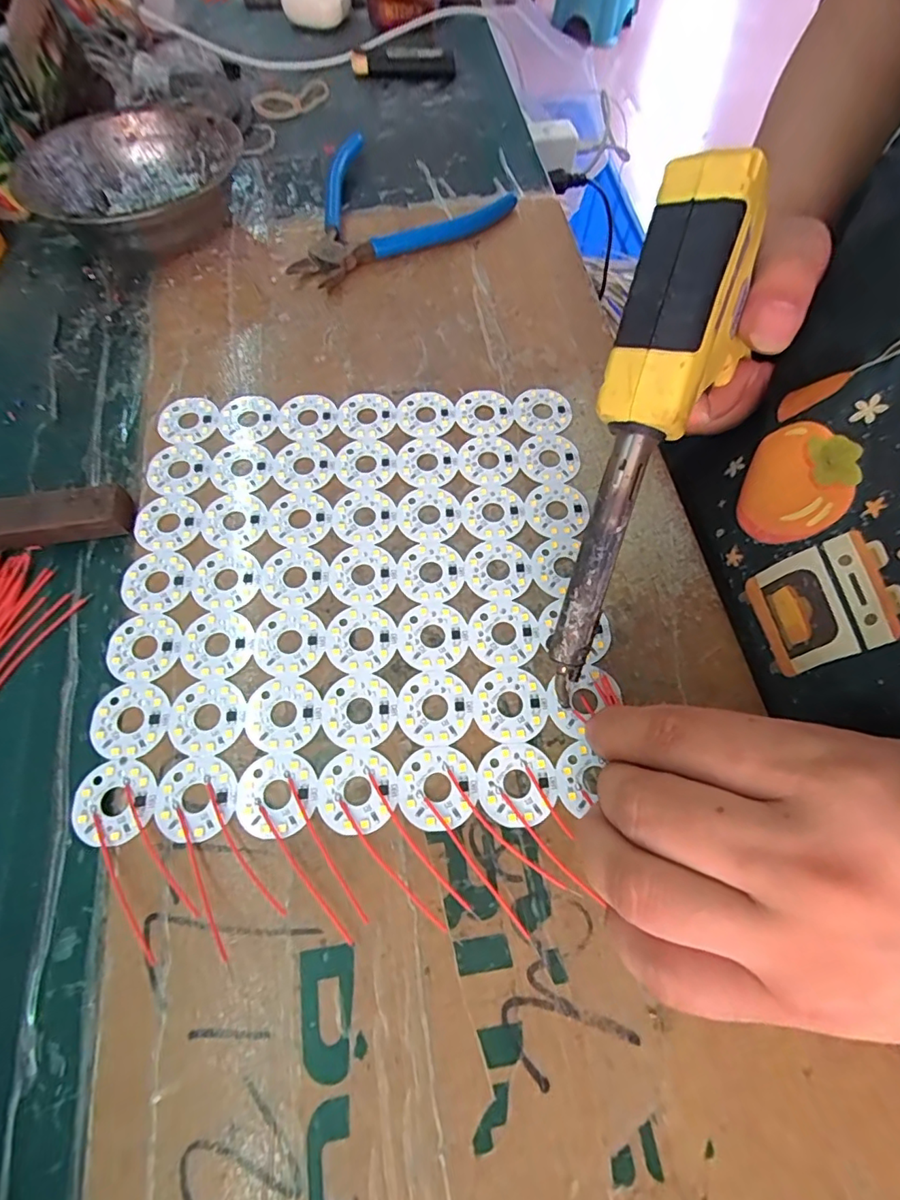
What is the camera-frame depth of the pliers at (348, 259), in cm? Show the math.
Opposite edges: (337, 150), (509, 216)
Actual span across the view ~ 12.0 cm
Span in the image = sqrt((509 - 337)**2 + (216 - 150)**2) = 184 px
Focal length ~ 520 px
Depth = focal length * actual span / span in the image = 520 * 12.0 / 184 = 33.9 cm
